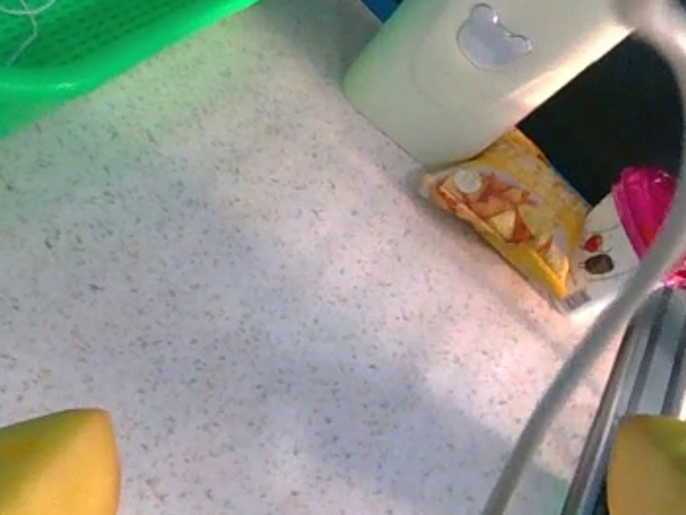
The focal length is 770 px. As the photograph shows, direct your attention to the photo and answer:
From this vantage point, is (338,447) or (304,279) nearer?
(338,447)

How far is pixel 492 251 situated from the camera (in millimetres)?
587

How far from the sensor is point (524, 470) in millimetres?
490

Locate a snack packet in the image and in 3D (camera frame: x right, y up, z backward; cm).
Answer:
(518,216), at (12.8, 3.1, -55.6)

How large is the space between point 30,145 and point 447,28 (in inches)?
10.89

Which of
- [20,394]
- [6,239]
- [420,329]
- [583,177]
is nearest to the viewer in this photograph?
[20,394]

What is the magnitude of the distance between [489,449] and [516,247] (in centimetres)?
15.0

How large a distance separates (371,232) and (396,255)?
2.4cm

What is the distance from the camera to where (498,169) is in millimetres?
571

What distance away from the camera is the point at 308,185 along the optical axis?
0.511 meters

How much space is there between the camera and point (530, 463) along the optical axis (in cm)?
48.2

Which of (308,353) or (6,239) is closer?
(6,239)

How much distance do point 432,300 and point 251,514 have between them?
199mm

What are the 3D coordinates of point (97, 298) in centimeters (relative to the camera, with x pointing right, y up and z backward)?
(-12.3, -2.0, -38.7)

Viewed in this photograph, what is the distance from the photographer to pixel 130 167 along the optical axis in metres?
0.437

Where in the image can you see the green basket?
(195,0)

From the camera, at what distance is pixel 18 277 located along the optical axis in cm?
36.9

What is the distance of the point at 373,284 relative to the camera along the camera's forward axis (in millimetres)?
498

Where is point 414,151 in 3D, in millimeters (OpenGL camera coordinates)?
(55, 82, -584)
